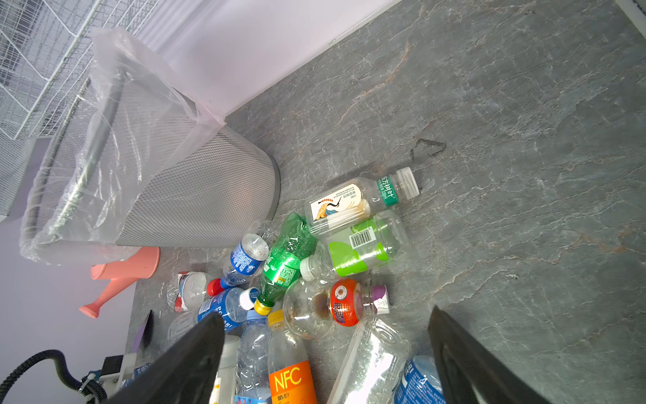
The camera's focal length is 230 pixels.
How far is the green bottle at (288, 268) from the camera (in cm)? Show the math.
Real span ≈ 5.8 cm
Opposite edges: (267, 258), (300, 274)
Apparent span = √((300 − 267)² + (274 − 258)²) = 37 px
Distance from the camera = focal length × real span ÷ apparent span = 230 × 5.8 ÷ 37 = 36.1 cm
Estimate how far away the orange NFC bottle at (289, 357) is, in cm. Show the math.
Real span ≈ 5.5 cm
Opposite edges: (268, 360), (307, 355)
Apparent span = √((307 − 268)² + (360 − 355)²) = 39 px
Distance from the camera = focal length × real span ÷ apparent span = 230 × 5.5 ÷ 39 = 32.4 cm
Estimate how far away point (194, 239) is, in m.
0.375
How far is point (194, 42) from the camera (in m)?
0.496
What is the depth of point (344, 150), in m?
0.411
